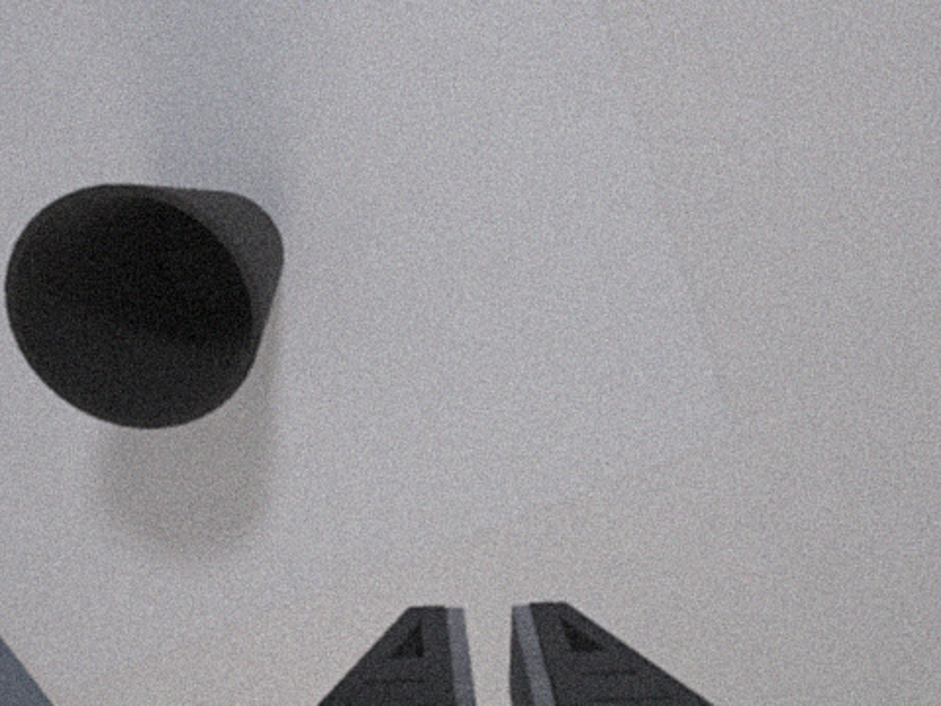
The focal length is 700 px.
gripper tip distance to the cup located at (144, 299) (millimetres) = 247
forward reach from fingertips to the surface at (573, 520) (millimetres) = 249
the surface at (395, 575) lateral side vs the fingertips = left
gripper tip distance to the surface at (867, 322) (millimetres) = 331
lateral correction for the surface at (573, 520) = right
